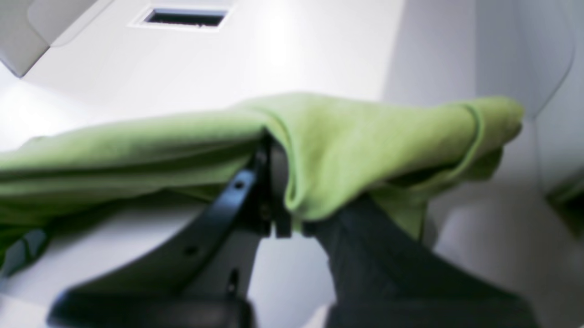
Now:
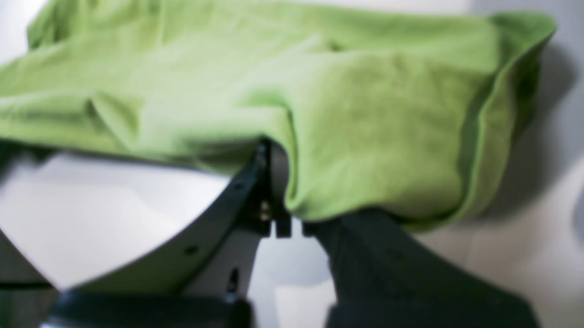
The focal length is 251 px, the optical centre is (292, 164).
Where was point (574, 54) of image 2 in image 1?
[443, 246]
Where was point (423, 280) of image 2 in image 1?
on the gripper
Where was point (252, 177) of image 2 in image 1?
on the gripper
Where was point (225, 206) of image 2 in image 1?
on the gripper
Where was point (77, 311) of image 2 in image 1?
on the gripper
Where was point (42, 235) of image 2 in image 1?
out of view
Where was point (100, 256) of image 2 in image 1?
out of view
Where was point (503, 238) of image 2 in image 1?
out of view
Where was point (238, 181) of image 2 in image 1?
on the gripper
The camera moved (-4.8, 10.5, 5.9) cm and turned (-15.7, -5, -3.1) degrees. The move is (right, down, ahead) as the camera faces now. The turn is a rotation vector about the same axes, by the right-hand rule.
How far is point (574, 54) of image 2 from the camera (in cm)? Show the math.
In image 1: (443, 246)
Lens distortion: too large to triangulate
Depth ≈ 18.5 cm
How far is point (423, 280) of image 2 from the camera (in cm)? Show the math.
In image 1: it moves with the camera, so can't triangulate
Depth ≈ 5.0 cm
